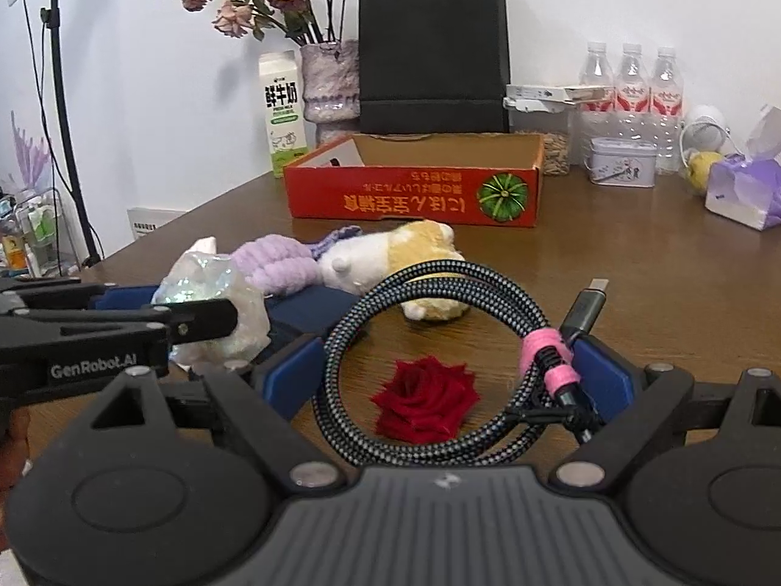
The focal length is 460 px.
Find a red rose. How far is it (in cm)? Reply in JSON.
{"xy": [425, 401], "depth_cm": 23.1}
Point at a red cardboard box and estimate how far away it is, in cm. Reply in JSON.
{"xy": [453, 178], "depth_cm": 51.3}
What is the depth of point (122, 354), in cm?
11.4
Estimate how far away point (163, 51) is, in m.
0.966
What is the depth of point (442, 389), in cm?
23.6
